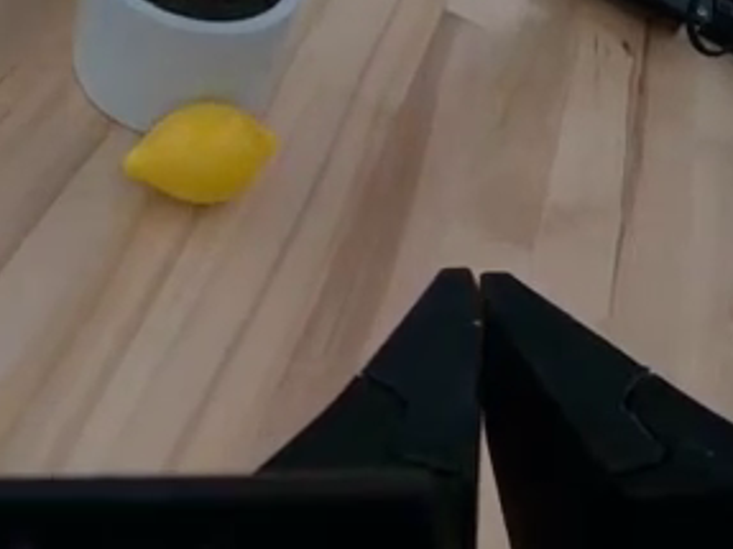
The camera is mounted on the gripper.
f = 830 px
Is the yellow fruit located at 203,151 more than 1.8 cm in width? Yes or no?
yes
If the robot picked up the yellow fruit located at 203,151, which way would it have to carry it in the image to reach the white plant pot located at 162,60, down or up?
up
